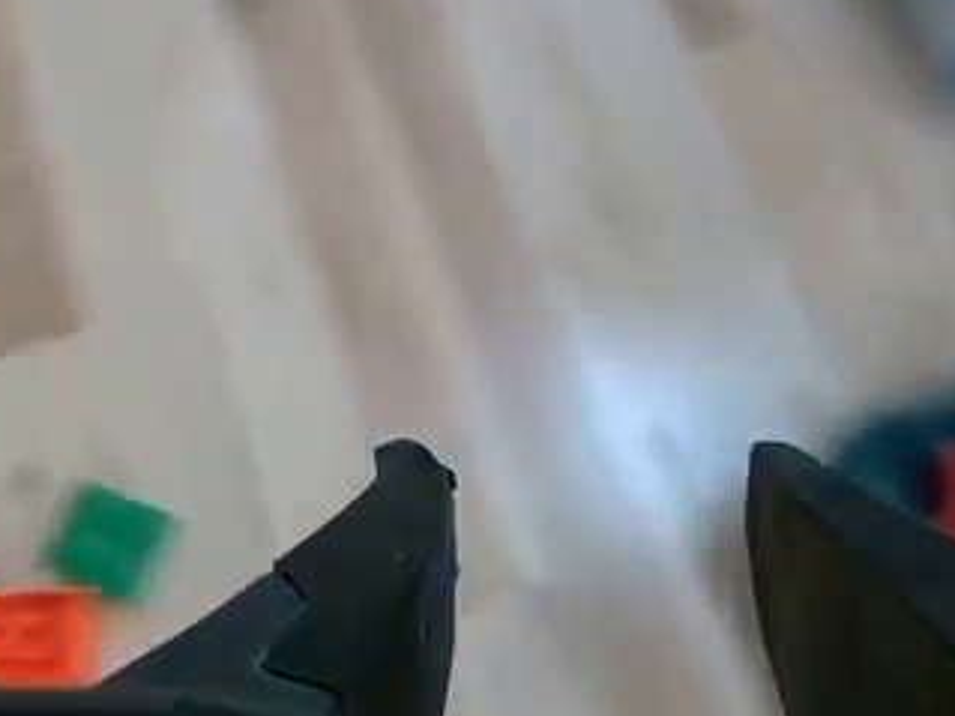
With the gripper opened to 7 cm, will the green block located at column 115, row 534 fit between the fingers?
Yes
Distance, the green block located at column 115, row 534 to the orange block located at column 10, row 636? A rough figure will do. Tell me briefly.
Roughly 4 cm.
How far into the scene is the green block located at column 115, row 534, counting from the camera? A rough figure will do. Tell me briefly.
Roughly 33 cm from the viewpoint.
